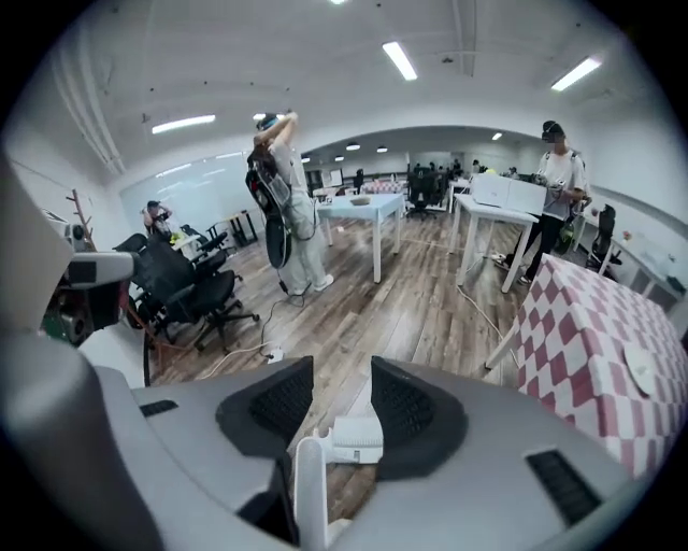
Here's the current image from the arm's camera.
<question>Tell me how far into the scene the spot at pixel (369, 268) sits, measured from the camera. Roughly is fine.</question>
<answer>1.9 metres</answer>
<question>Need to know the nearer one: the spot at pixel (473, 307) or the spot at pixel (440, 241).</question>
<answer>the spot at pixel (473, 307)</answer>
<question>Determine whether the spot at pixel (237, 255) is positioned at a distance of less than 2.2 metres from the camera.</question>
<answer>no</answer>
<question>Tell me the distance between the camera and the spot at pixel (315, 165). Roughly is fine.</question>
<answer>5.6 metres</answer>
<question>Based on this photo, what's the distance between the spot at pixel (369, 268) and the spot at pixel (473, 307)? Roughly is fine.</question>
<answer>1.1 metres</answer>
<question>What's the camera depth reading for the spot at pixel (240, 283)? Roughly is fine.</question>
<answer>2.1 metres</answer>
